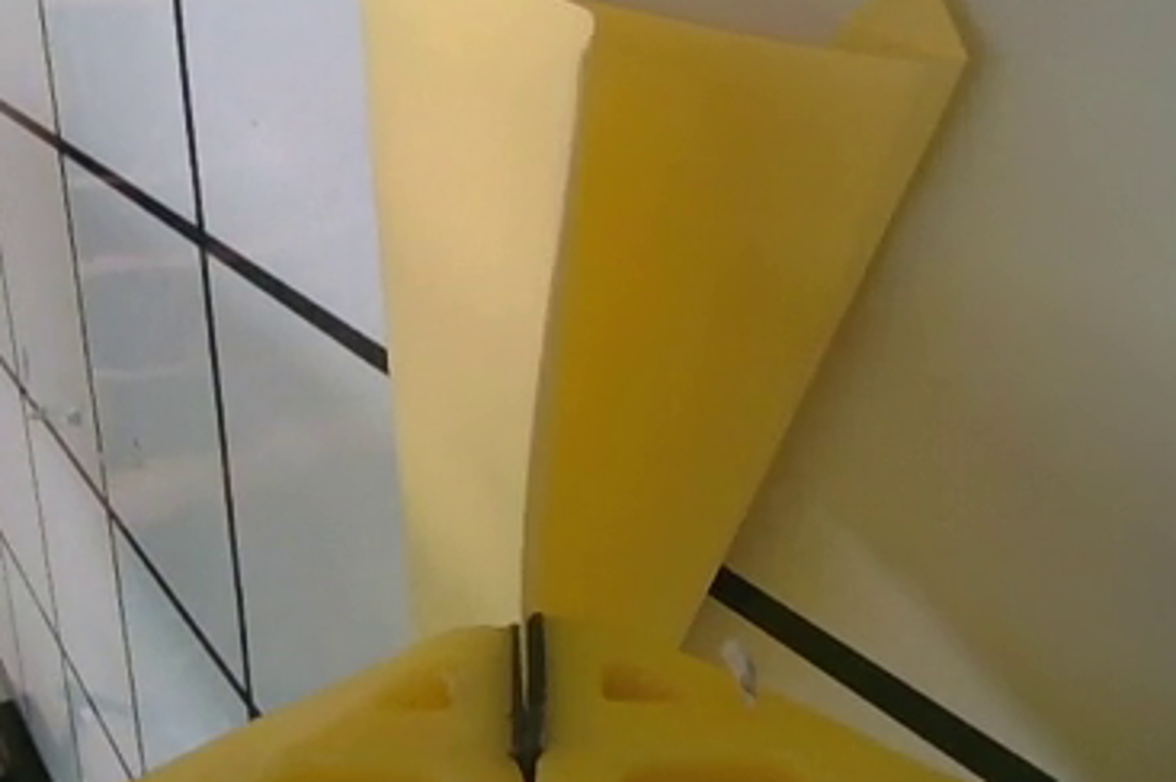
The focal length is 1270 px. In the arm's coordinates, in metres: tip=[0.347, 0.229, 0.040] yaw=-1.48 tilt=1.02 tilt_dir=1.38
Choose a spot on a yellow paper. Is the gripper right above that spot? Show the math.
Yellow paper: at (636, 206)
Spot straight below the gripper: (811, 584)
Gap right in the picture ≈ -0.006 m
Gap up in the picture ≈ 0.034 m
Picture right, in the arm's axes = (cos(yaw), sin(yaw)) = (cos(-1.48), sin(-1.48)) = (0.091, -0.996)
Picture up, in the arm's axes = (-sin(yaw), cos(yaw)) = (0.996, 0.091)
Move = gap right × picture right + gap up × picture up = -0.006 × (0.091, -0.996) + 0.034 × (0.996, 0.091) = (0.033, 0.009) m
Target = tip + move = (0.347, 0.229) + (0.033, 0.009) = (0.380, 0.238) m
Length of the move = √(0.033² + 0.009²) = 0.034 m
Lined up (within 0.02 m)? 0.034 ≥ 0.02, so no
